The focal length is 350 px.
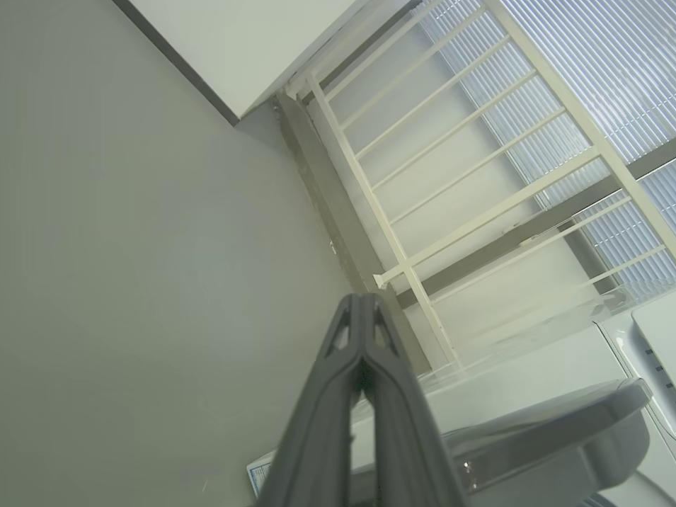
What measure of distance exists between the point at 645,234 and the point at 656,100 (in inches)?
15.43

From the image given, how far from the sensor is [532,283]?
99.4cm

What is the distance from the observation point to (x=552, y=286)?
967 mm

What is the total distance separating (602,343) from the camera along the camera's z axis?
1.272 ft

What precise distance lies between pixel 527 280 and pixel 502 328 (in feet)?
0.557

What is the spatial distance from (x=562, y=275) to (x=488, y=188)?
0.344 m

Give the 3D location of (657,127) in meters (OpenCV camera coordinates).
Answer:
(0.891, -0.351, 0.867)

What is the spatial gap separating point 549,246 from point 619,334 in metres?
0.671

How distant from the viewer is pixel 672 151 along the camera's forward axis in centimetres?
85.0

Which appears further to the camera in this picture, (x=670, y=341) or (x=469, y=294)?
(x=469, y=294)

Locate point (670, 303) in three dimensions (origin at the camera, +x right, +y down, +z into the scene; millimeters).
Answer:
(369, 56, 349)

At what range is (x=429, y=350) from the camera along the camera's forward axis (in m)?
1.142

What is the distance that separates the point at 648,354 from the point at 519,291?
677 millimetres

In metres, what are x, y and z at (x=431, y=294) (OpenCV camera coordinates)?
(0.316, 0.141, 1.147)

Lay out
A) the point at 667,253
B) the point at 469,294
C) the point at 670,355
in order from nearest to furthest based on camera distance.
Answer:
the point at 670,355 → the point at 667,253 → the point at 469,294

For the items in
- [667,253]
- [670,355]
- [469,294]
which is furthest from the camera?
[469,294]

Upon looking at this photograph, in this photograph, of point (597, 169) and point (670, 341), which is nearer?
point (670, 341)

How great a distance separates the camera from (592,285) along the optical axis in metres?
0.911

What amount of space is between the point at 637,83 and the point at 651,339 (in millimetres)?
936

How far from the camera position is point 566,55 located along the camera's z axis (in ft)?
3.202

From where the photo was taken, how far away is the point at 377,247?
4.133ft

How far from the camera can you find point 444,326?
1.119m

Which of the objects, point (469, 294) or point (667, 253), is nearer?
point (667, 253)
